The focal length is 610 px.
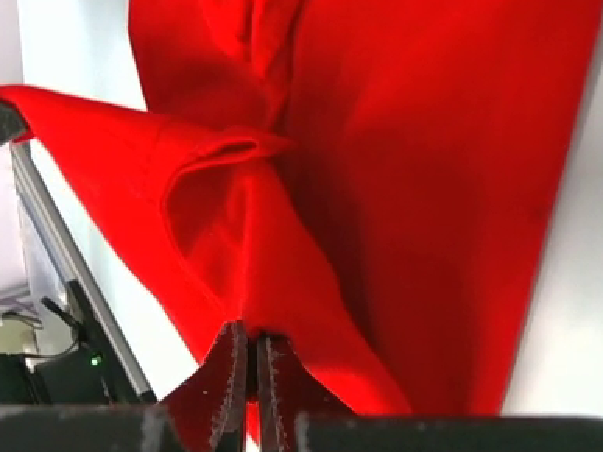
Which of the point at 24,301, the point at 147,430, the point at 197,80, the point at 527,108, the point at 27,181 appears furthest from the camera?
the point at 24,301

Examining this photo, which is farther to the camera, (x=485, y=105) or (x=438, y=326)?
(x=438, y=326)

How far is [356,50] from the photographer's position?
0.186m

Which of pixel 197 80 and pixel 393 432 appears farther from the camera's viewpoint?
pixel 197 80

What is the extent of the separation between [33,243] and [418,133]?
68.8 centimetres

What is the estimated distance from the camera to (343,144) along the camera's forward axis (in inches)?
8.21

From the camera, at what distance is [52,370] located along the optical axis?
1.803 feet

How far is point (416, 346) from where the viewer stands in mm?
212

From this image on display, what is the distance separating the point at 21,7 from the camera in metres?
0.568

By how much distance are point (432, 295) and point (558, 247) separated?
4.7 cm

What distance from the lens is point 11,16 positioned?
1.951ft

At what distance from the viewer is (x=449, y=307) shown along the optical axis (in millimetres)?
200

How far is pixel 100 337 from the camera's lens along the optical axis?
568 mm

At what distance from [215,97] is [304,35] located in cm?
8.1

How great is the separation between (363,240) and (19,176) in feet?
2.027

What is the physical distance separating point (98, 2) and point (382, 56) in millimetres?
274

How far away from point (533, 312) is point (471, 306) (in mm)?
18

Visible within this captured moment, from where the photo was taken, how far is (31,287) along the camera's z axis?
86.1 centimetres

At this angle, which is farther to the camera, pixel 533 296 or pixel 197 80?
pixel 197 80

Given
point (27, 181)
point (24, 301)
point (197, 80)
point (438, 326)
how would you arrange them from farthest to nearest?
point (24, 301) > point (27, 181) > point (197, 80) > point (438, 326)

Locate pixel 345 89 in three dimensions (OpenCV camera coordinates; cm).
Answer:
(1.4, -4.4, 19.5)

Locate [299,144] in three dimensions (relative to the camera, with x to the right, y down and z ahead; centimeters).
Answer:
(-0.1, -3.0, 22.7)

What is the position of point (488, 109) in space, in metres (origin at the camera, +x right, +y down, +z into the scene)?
(0.049, -0.030, 0.161)
